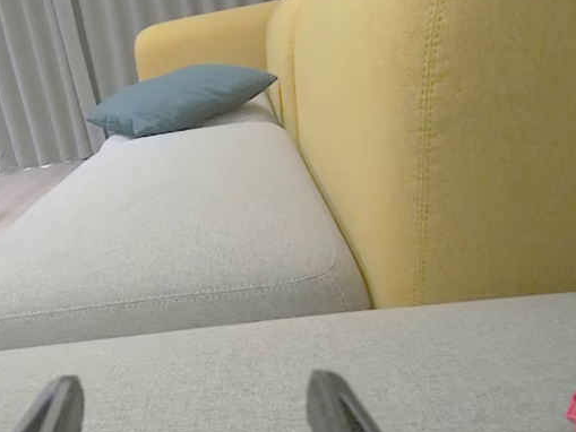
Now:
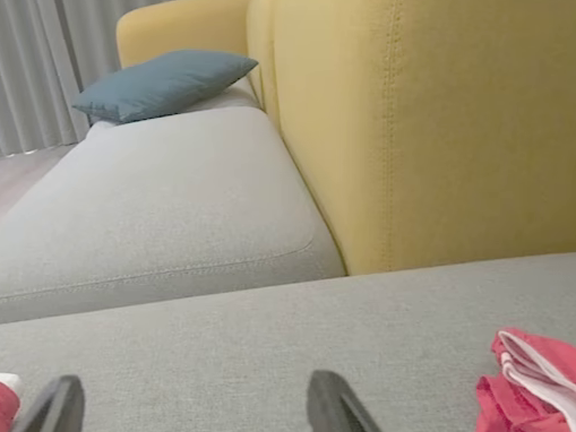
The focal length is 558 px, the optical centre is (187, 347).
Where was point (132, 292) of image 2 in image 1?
[135, 318]
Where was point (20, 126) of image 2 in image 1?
[37, 139]
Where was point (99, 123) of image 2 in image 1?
[112, 137]
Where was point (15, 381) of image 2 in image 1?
out of view
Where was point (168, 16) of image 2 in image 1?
[186, 31]
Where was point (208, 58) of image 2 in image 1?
[226, 72]
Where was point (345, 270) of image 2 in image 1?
[371, 301]
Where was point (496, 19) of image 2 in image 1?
[553, 20]
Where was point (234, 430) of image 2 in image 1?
out of view
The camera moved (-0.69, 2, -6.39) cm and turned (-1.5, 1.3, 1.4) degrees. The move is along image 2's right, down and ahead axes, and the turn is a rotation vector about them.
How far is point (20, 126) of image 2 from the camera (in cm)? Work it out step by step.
Match in image 1: (37, 139)
Lens distortion: small
With the camera's turn undone = (37, 139) rotated by (1.5, -1.3, -1.4) degrees = (16, 125)
Disparity in x = 16 - 20 = -4 px, too small to triangulate
Estimated depth ≈ 371.2 cm
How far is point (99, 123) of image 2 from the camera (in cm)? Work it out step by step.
Match in image 1: (112, 137)
Lens distortion: small
With the camera's turn undone = (112, 137) rotated by (1.5, -1.3, -1.4) degrees = (93, 121)
Disparity in x = 93 - 99 = -6 px, too small to triangulate
Estimated depth ≈ 185.4 cm
